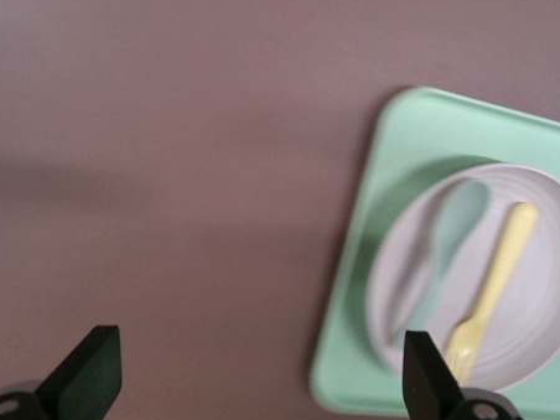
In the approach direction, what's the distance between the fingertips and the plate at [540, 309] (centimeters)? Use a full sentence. The approach depth from the fingertips to the plate at [540, 309] is about 24.0 cm.
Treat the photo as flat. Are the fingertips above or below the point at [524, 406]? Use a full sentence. In the photo, the fingertips are above the point at [524, 406].
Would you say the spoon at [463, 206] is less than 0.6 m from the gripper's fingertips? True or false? true
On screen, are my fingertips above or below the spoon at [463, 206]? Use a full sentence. In the image, the fingertips are below the spoon at [463, 206].
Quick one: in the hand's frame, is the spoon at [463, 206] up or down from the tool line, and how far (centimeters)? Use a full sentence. In the gripper's own frame, the vertical correction needed to align with the spoon at [463, 206] is 2.0 cm up.
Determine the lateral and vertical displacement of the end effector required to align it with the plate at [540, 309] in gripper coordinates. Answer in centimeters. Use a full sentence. To line the gripper up with the plate at [540, 309] in its own frame, it should move 22.3 cm to the right and 7.4 cm down.
